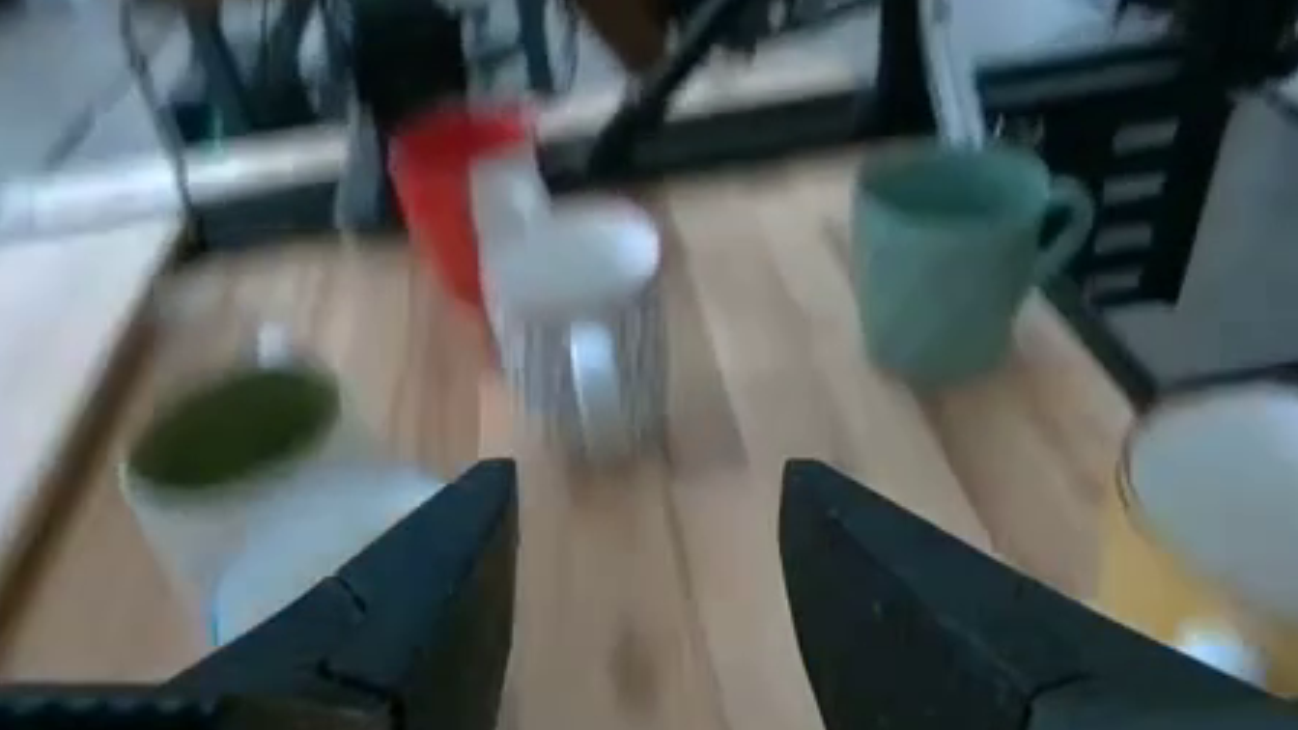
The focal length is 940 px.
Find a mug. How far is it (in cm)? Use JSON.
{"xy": [960, 241], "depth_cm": 41.0}
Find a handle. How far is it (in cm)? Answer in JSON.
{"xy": [592, 343], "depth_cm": 38.6}
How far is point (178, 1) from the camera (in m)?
1.549
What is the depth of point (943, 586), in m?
0.074
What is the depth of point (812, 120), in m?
0.699
